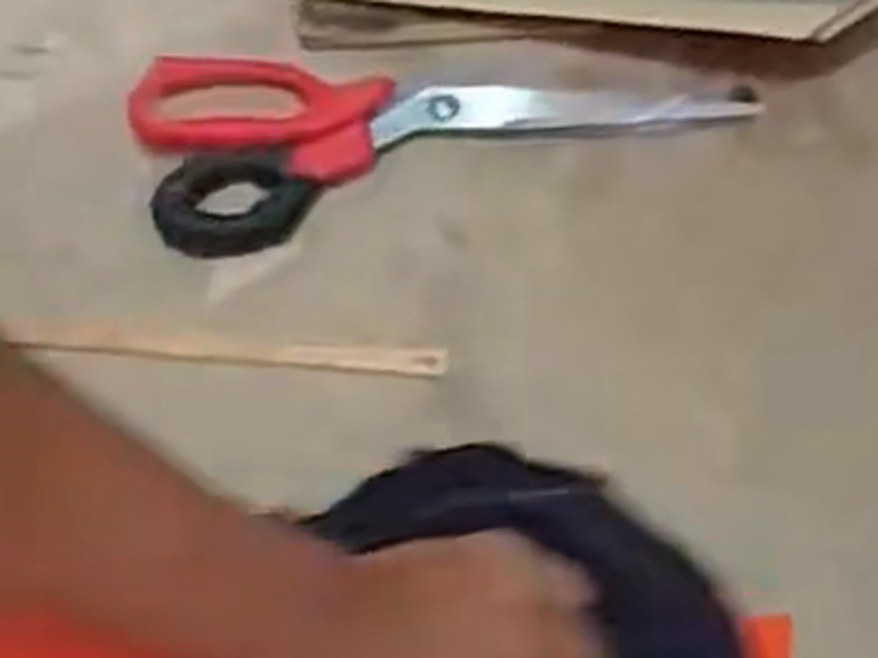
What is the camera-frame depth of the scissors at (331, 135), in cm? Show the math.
Opposite edges: (128, 116), (756, 116)
Physical span parallel to the image plane ≈ 23.7 cm
Span in pixels = 756 - 128 = 628 px
Focal length ≈ 1530 px
Distance = focal length · physical span / span in pixels = 1530 · 23.7 / 628 = 57.7 cm
